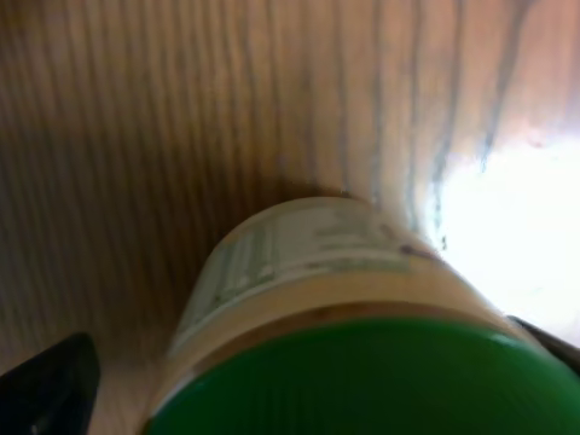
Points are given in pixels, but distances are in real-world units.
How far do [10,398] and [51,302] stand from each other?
0.172 feet

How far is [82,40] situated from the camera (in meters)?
0.10

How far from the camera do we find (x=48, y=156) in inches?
4.06

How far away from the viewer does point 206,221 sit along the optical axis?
109 mm

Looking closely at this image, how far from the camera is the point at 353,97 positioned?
0.10 metres

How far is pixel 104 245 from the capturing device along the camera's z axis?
0.11 metres

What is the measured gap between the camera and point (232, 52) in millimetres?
99

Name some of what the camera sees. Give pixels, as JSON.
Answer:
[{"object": "pale bottle", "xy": [302, 278]}, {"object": "green cap", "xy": [388, 375]}]

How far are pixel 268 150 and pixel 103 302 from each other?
0.217 ft

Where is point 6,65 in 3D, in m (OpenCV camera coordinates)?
(-0.072, -0.039, 0.098)

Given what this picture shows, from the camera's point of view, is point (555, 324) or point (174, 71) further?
point (555, 324)

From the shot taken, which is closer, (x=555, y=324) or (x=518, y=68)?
(x=518, y=68)

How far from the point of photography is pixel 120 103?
100mm

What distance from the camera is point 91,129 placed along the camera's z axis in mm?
102

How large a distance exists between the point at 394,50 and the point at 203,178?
2.35 inches

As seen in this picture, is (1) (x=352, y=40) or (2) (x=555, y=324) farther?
(2) (x=555, y=324)

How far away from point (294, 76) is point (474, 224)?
6.5 cm

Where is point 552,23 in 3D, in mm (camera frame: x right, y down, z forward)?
(67, -49, 99)
